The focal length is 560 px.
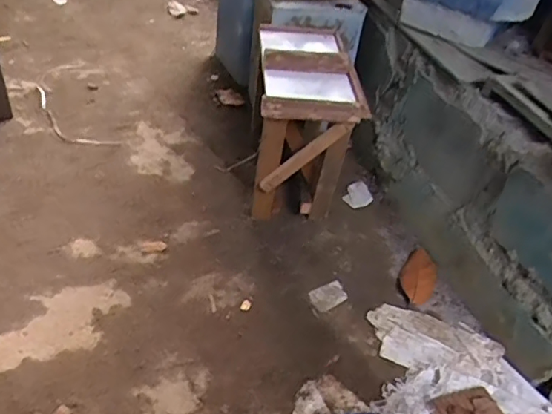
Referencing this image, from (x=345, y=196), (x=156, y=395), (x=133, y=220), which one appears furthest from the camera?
(x=345, y=196)

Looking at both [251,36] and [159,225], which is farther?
[251,36]

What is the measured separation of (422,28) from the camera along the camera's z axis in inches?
44.07

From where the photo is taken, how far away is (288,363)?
0.970m

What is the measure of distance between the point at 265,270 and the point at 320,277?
0.107 m

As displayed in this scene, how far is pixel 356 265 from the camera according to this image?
45.55 inches

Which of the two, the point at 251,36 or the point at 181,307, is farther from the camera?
the point at 251,36

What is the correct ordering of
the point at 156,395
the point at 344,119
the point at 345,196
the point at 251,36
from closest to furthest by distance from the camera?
the point at 156,395, the point at 344,119, the point at 345,196, the point at 251,36

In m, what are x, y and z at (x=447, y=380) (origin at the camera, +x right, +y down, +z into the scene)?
(0.297, 0.300, 0.970)

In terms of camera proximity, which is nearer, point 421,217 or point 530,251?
point 530,251

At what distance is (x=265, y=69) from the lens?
1.107m

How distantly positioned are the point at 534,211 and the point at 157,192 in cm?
76.4

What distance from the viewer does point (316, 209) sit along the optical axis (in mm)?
1194

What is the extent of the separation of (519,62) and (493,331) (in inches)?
19.95

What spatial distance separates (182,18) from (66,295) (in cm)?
115.7

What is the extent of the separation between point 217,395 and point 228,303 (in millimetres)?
188

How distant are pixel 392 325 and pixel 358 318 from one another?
0.212 ft

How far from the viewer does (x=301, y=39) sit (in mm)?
1160

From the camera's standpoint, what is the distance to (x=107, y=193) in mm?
1234

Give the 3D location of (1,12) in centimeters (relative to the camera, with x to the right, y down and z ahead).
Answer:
(-87.7, -62.3, 179.1)

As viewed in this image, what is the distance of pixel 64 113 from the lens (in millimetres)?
1508

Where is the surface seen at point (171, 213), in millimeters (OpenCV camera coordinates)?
(-226, 14, 1212)

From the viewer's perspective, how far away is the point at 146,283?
41.75 inches
